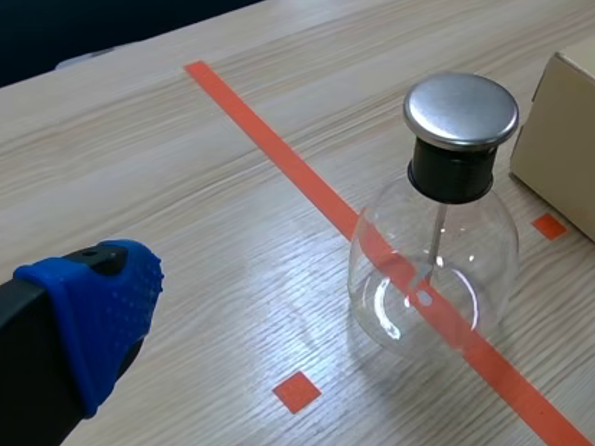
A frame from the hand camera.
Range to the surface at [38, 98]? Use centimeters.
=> 49.8 centimeters from the camera.
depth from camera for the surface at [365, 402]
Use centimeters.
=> 31.0 centimeters.
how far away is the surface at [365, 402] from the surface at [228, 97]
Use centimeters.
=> They're about 29.2 centimeters apart.
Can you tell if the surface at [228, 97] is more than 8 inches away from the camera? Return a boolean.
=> True
